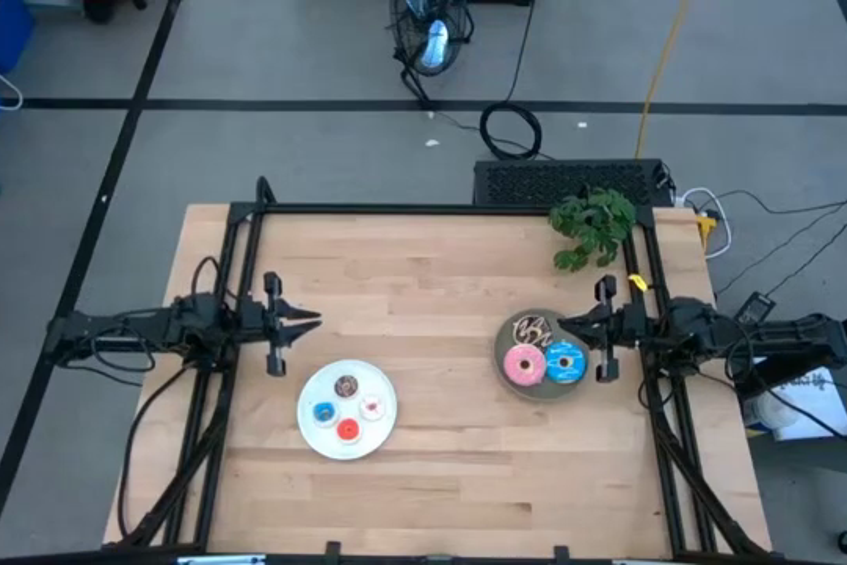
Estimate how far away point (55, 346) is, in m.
0.870
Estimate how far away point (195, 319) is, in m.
0.781
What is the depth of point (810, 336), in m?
0.832
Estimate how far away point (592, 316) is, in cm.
86.3
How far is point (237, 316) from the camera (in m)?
0.857
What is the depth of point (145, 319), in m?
0.869
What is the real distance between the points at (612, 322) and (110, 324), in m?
0.876
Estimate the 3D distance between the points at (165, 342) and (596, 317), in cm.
73.8
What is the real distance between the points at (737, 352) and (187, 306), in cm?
94.8
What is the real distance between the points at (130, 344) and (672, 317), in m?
0.942
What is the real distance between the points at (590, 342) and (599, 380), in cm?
7.1
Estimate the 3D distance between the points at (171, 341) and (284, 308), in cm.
19.4
